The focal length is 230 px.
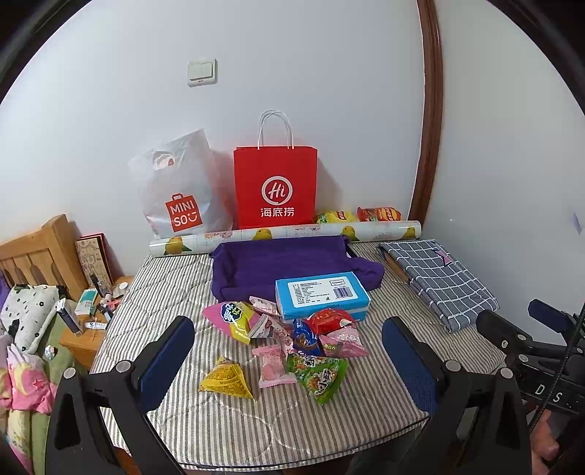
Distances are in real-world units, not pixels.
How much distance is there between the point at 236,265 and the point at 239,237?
0.272 feet

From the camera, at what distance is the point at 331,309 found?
1.150 feet

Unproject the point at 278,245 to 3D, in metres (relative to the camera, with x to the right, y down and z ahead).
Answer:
(-0.027, -0.023, 0.609)

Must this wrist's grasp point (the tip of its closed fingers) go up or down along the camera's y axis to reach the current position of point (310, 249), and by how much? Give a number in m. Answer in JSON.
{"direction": "up", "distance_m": 0.047}

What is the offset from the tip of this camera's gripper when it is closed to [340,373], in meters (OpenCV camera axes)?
(0.070, 0.125, 0.134)

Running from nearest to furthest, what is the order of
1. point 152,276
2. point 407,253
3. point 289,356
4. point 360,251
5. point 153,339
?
1. point 289,356
2. point 153,339
3. point 152,276
4. point 407,253
5. point 360,251

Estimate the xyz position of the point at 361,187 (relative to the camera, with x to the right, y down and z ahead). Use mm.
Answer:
(266, -239, 763)

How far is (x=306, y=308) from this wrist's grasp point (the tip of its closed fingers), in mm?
236

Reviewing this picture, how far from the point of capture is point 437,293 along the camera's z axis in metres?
0.413

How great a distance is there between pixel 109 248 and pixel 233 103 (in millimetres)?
715

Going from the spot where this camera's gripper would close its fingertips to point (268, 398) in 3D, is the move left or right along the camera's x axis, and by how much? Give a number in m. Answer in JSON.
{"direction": "left", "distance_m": 0.028}

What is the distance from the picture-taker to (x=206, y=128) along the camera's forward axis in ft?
1.846

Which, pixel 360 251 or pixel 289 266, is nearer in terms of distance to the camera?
pixel 289 266

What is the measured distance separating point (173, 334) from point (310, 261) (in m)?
0.499

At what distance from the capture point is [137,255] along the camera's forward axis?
738 mm

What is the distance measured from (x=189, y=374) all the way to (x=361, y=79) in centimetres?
88.8

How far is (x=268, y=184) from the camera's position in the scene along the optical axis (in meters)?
0.592

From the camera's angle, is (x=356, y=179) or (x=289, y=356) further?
(x=356, y=179)

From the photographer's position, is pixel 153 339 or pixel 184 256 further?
pixel 184 256

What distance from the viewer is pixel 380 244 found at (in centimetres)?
60.2

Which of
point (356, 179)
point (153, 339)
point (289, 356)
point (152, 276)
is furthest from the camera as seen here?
point (356, 179)

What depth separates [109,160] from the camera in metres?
0.529

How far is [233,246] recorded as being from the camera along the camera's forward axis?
0.586 meters

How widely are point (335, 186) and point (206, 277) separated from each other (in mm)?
517

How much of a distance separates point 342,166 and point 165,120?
596 millimetres

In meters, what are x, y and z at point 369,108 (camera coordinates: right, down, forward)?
(0.272, -0.487, 0.603)

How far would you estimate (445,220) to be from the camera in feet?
2.255
